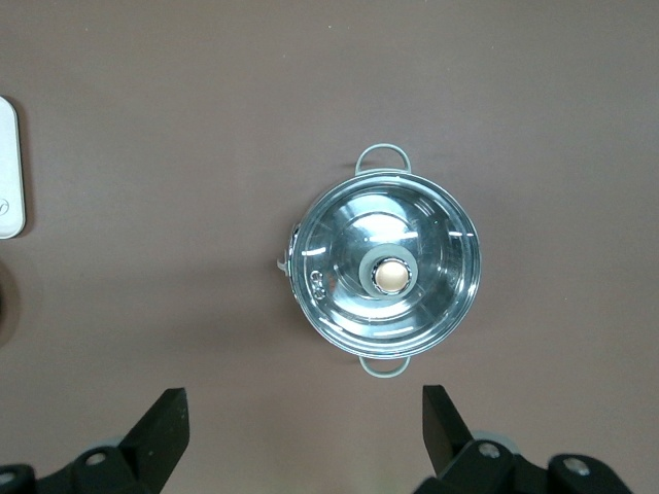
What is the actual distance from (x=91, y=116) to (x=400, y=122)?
47.7cm

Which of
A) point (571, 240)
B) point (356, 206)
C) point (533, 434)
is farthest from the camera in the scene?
point (533, 434)

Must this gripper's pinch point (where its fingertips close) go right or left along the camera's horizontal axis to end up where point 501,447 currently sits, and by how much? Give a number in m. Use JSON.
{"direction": "right", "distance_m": 0.056}

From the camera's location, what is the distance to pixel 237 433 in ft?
2.22

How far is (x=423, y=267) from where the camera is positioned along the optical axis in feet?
1.96

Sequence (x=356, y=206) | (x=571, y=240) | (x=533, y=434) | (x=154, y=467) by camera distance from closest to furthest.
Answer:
(x=154, y=467)
(x=356, y=206)
(x=571, y=240)
(x=533, y=434)

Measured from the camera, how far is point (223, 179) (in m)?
0.62

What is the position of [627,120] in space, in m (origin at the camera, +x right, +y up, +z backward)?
(0.456, 0.197, -0.609)

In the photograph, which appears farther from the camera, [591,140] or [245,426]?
[245,426]

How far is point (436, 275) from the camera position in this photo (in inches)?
23.13

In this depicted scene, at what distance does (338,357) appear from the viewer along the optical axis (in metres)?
0.66

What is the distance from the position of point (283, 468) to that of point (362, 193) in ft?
1.61

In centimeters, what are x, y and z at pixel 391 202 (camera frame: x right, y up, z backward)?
(8.8, 6.8, -58.6)

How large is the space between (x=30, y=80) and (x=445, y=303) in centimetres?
70.3

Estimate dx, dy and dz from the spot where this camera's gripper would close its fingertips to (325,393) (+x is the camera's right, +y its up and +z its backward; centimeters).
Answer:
(0.0, -18.4, -50.3)

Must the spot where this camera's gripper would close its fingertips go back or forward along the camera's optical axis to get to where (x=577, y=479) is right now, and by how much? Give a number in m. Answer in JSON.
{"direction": "back", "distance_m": 0.073}

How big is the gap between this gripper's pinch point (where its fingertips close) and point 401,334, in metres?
0.41

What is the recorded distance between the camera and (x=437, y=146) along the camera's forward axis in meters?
0.62

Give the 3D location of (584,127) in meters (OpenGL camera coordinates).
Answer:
(0.390, 0.188, -0.611)

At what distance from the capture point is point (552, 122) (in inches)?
24.02

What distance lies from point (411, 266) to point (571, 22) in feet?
1.52

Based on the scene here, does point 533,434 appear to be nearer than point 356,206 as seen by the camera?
No

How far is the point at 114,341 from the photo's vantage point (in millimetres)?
657

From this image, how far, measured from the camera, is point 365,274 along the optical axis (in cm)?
47.6

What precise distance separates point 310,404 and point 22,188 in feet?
1.90

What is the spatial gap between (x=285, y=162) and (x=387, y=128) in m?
0.17

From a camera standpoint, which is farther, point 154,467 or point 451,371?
point 451,371
